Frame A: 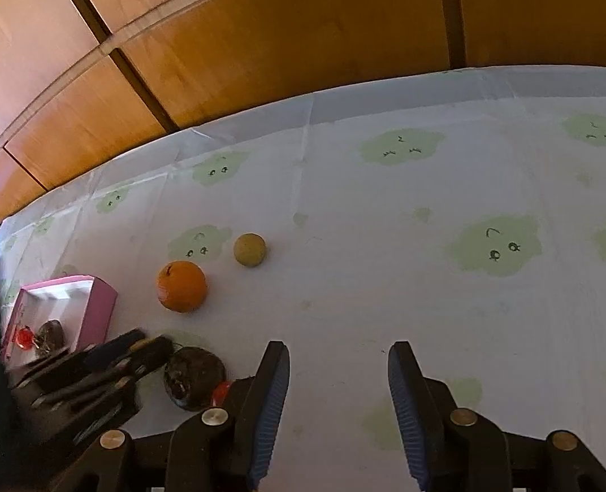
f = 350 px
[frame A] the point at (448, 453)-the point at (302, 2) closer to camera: point at (448, 453)
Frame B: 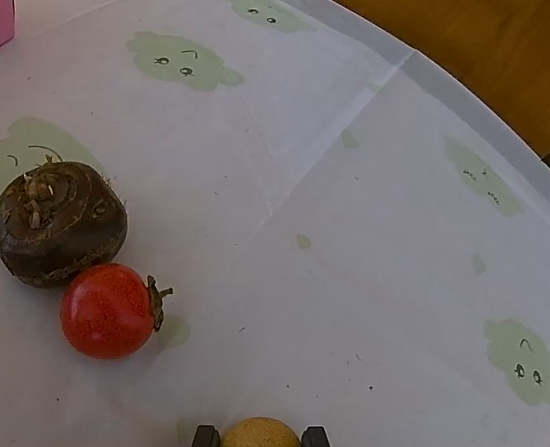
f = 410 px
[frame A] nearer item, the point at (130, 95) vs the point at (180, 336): point at (180, 336)
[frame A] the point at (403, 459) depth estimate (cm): 15.4
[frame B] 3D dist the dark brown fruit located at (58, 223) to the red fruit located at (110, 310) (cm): 3.1
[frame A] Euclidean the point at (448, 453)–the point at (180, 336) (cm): 22.6
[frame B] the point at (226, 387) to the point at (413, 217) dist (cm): 12.6
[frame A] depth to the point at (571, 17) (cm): 22.6
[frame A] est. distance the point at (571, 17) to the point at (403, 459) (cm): 43.9
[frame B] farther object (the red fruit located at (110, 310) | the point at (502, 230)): point at (502, 230)
